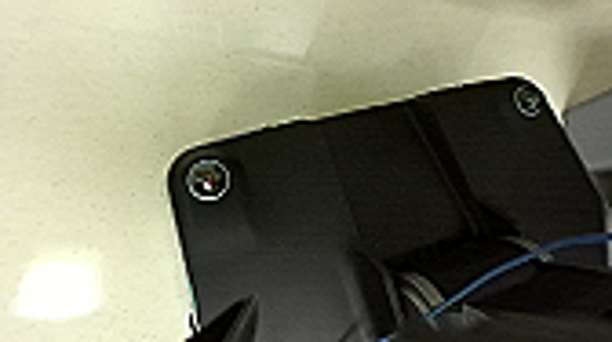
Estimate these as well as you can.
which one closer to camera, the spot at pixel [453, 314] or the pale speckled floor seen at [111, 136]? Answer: The spot at pixel [453, 314]
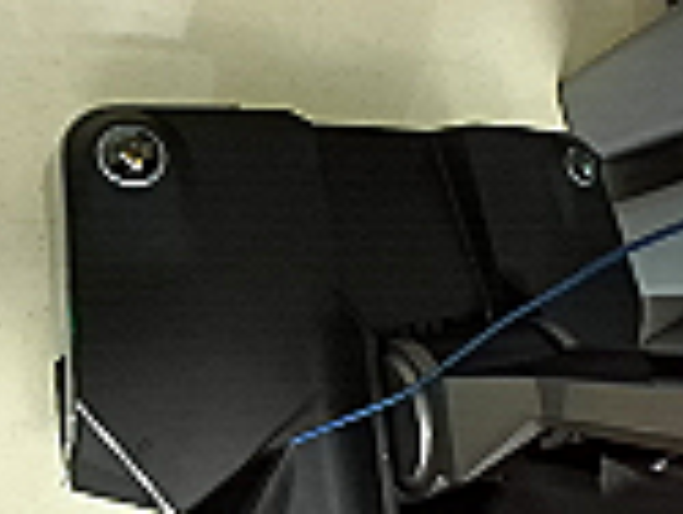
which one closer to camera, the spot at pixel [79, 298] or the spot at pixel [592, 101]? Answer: The spot at pixel [79, 298]
